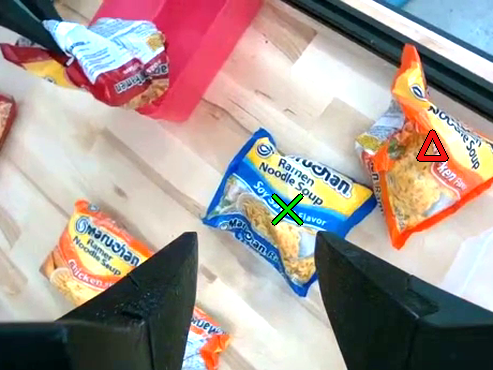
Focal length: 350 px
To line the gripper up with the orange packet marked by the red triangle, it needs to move 13.7 cm to the right.
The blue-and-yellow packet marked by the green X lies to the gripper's right.
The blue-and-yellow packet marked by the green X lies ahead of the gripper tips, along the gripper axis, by 18.9 cm.
